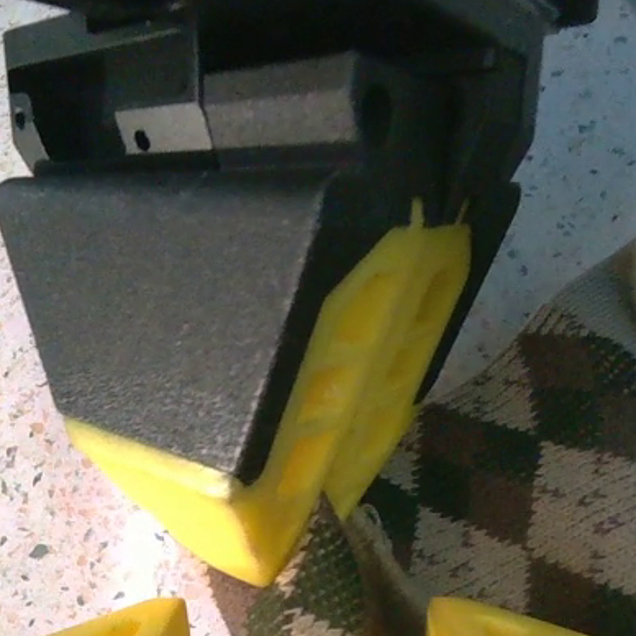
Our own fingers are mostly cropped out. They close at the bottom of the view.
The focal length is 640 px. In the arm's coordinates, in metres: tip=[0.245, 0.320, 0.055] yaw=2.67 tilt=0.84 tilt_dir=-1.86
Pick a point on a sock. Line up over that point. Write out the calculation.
Sock: at (590, 467)
Going straight down, the gripper lands at: (308, 630)
Offset right in the image ≈ 0.049 m
Offset up in the image ≈ 0.029 m
Image right, in the arm's axes = (cos(yaw), sin(yaw)) = (cos(2.67), sin(2.67)) = (-0.891, 0.454)
Image up, in the arm's axes = (-sin(yaw), cos(yaw)) = (-0.454, -0.891)
Move = offset right × image right + offset up × image up = 0.049 × (-0.891, 0.454) + 0.029 × (-0.454, -0.891) = (-0.057, -0.004) m
Target = tip + move = (0.245, 0.320) + (-0.057, -0.004) = (0.188, 0.316) m
Distance to move = √((-0.057)² + (-0.004)²) = 0.057 m
Already lined up (within 0.02 m)? 0.057 ≥ 0.02, so no
